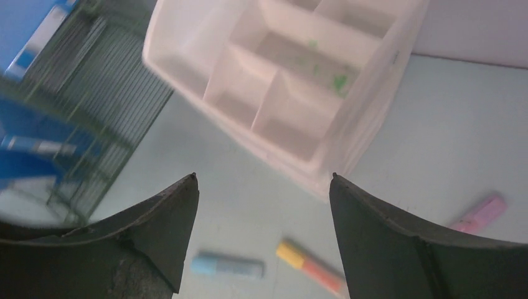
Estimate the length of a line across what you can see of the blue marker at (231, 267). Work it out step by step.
Actual size ≈ 11.7 cm
Edge pixels: (191, 263), (263, 271)
Apparent size = √((263 − 191)² + (271 − 263)²) = 72 px
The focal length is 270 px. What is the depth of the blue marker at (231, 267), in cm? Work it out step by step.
Depth = focal length × actual size ÷ apparent size = 270 × 11.7 ÷ 72 = 43.9 cm
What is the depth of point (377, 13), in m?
0.249
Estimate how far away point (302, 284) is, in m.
0.395
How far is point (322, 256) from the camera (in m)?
0.399
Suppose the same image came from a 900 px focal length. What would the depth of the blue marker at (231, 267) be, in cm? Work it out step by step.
Depth = focal length × actual size ÷ apparent size = 900 × 11.7 ÷ 72 = 146.2 cm
